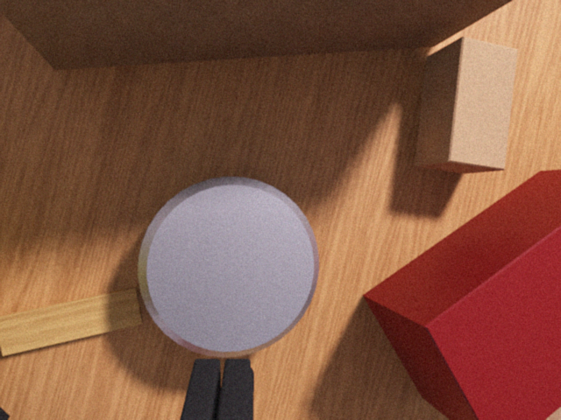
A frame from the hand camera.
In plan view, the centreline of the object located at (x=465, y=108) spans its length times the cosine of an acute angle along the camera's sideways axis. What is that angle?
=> 83°
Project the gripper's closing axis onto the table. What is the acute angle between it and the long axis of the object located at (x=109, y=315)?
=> 11°
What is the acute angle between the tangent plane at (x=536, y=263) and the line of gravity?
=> 90°
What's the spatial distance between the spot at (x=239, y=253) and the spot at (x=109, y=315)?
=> 8 cm
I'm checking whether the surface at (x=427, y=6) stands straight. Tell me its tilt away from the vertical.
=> 0°
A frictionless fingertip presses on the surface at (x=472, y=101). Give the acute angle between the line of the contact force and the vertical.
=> 0°
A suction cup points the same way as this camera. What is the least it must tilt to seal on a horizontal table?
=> 14°
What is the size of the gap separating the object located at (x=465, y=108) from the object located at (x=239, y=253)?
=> 8 cm
